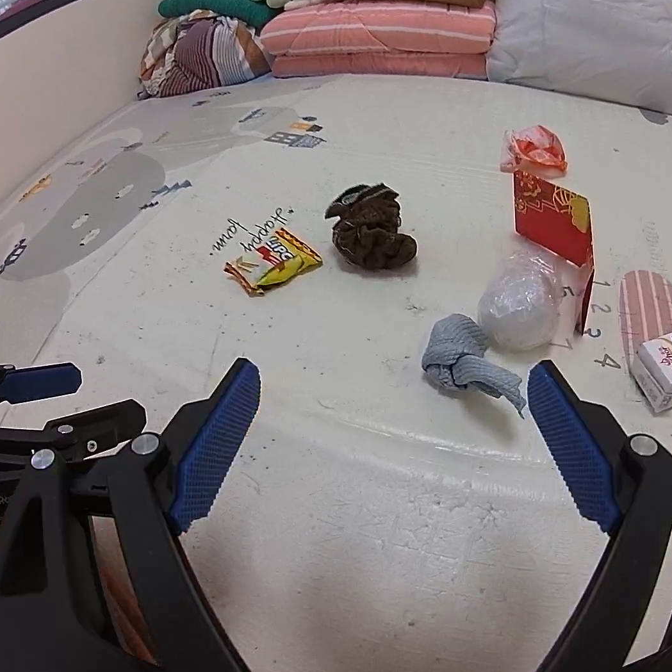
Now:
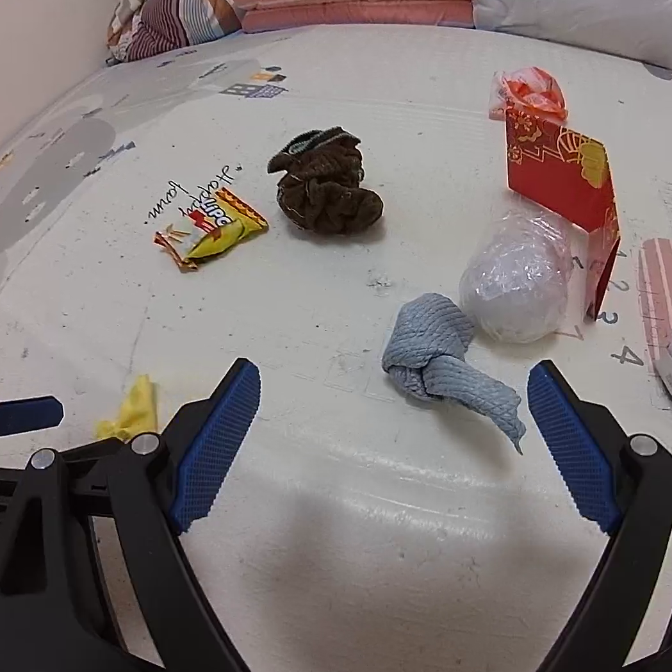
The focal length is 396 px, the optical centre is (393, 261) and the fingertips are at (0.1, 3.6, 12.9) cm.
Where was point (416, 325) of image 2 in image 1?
[447, 334]
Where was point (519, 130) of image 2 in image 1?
[523, 187]
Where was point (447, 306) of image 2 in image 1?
[468, 322]
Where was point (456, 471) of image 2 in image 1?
[477, 442]
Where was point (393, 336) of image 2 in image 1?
[430, 343]
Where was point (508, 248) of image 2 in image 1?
[513, 279]
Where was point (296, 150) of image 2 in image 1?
[348, 201]
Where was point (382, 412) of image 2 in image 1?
[420, 400]
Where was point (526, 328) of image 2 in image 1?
[527, 339]
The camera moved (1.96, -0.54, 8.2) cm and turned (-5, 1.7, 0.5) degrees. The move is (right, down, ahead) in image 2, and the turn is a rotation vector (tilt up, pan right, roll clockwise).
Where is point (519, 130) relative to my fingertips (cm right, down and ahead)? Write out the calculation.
In image 1: (523, 187)
Lens distortion: too large to triangulate
Depth by eye ≈ 27.8 cm
Right of the camera ≈ 9.6 cm
Down from the camera ≈ -10.0 cm
Offset = (right, down, depth) − fingertips = (9.6, -10.0, 27.8) − (0.1, 3.6, 12.9) = (9.5, -13.6, 14.9) cm
Between the fingers? no
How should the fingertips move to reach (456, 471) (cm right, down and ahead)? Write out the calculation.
In image 1: (477, 442)
Lens distortion: noticeable, but triangulation still works here
Corrected for the turn = (477, 442) rotated by (5, -1.7, -0.5) degrees = (463, 400)
Parallax in y = 400 − 471 = -71 px
Pixels from centre = 400 − 261 = 139 px
Depth = (focal length × move down − pixels from centre × move ahead) / parallax = (396 × (-0.54) − 139 × 8.2) / (-71) = (-213.84 − 1139.8) / (-71) = -1353.64 / (-71) = 19.1 cm
Right of the camera ≈ 3.4 cm
Down from the camera ≈ 11.4 cm
Offset = (right, down, depth) − fingertips = (3.4, 11.4, 19.1) − (0.1, 3.6, 12.9) = (3.3, 7.8, 6.2) cm
Between the fingers? no
